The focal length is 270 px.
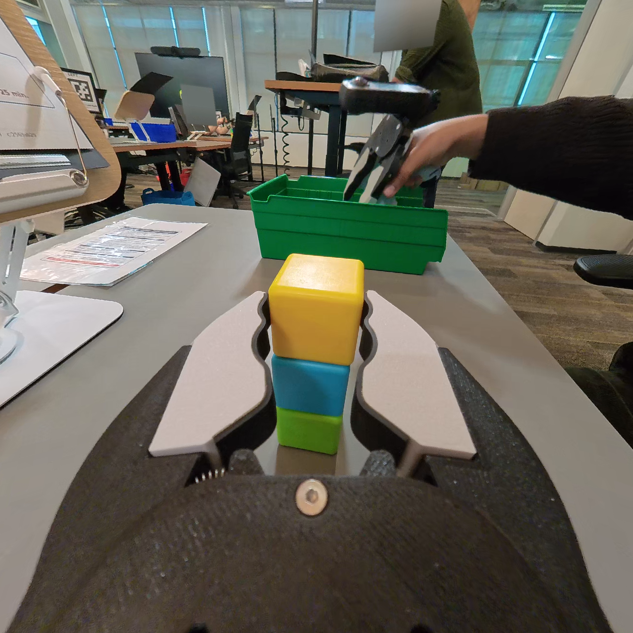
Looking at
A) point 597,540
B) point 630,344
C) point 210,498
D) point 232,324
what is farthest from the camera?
point 630,344

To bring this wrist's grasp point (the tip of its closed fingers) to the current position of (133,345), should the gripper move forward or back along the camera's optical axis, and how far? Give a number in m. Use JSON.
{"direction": "forward", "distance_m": 0.118}

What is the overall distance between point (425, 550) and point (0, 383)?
320 millimetres

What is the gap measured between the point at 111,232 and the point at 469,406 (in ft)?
2.124

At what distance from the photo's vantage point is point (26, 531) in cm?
14.1

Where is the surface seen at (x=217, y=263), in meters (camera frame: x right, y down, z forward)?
(-0.158, -0.084, 0.423)

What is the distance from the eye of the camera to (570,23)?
3.829 meters

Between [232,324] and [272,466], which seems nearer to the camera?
[232,324]

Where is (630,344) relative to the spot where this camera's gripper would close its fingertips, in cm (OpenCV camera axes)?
(43.6, 4.8, 22.3)

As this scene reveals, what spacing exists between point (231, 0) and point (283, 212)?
22.626 ft

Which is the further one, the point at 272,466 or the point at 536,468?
the point at 272,466

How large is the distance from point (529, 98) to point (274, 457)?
661.6 centimetres

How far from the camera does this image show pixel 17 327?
270 mm

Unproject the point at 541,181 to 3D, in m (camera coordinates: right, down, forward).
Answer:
(0.300, -0.180, 0.354)

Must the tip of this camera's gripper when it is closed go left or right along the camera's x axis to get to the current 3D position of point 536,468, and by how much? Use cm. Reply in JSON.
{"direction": "right", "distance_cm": 5.0}

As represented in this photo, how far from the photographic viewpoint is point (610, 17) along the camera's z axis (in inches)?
87.47

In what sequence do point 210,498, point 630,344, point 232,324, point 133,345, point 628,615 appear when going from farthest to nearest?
point 630,344 → point 133,345 → point 628,615 → point 232,324 → point 210,498

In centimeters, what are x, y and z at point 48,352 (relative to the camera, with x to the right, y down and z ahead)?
(-24.4, 3.3, 24.3)

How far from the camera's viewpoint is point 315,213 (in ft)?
1.249

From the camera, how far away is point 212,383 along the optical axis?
7.8cm

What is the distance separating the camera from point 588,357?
134.8cm

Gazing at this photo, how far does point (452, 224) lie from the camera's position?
3277 mm

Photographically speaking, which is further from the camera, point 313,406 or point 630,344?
point 630,344

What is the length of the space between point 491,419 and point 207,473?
0.237ft

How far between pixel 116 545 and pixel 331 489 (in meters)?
0.037

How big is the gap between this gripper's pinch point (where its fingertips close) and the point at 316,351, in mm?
31

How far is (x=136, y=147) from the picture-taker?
75.32 inches
